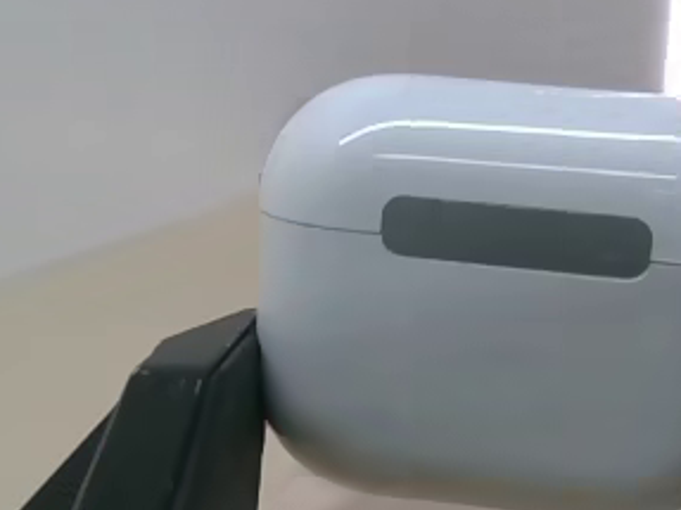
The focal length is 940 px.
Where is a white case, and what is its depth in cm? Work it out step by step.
Pixel: (513, 309)
Endpoints: (496, 507), (531, 86)
Span in pixels = √((531 - 496)² + (507 - 86)²) = 422 px
Physical span ≈ 4.1 cm
Depth = focal length × physical span / span in pixels = 940 × 4.1 / 422 = 9.1 cm
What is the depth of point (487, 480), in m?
0.092
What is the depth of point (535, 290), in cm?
8.4
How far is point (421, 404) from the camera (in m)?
0.089
